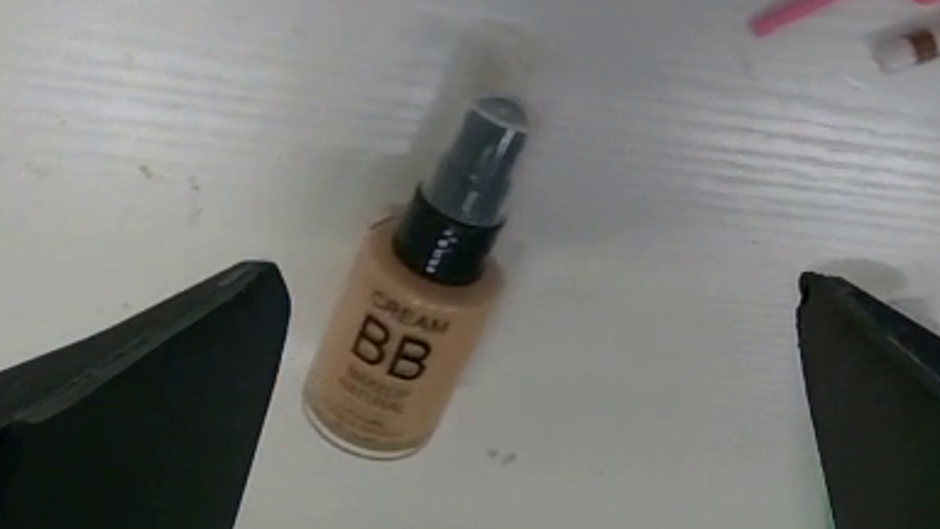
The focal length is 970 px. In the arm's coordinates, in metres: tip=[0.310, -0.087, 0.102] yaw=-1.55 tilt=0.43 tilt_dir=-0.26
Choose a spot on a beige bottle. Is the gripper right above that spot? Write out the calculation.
Beige bottle: pixel (424, 282)
Where the gripper would land: (508, 108)
Offset right in the image ~ -0.021 m
Offset up in the image ~ -0.038 m
Image right, in the arm's axes = (cos(yaw), sin(yaw)) = (cos(-1.55), sin(-1.55)) = (0.021, -1.000)
Image up, in the arm's axes = (-sin(yaw), cos(yaw)) = (1.000, 0.021)
Move = offset right * image right + offset up * image up = -0.021 * (0.021, -1.000) + (-0.038) * (1.000, 0.021) = (-0.038, 0.020) m
Target = tip + move = (0.310, -0.087) + (-0.038, 0.020) = (0.272, -0.067) m
Length of the move = sqrt((-0.038)**2 + 0.020**2) = 0.043 m
Lined up (within 0.02 m)? 0.043 >= 0.02, so no
